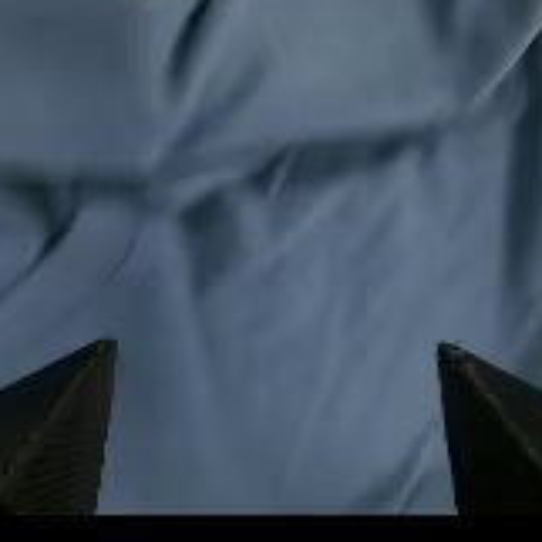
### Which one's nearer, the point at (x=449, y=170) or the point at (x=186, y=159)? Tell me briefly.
The point at (x=186, y=159) is closest.

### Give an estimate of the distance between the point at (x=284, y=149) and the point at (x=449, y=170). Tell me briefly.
Just about 10.2 cm.

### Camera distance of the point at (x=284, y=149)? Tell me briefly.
Maybe 34.0 cm.

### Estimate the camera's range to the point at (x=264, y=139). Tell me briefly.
Approximately 33.3 cm.

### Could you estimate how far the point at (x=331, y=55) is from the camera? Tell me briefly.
Estimated at 34.6 cm.

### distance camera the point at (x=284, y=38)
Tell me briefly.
About 33.1 cm.

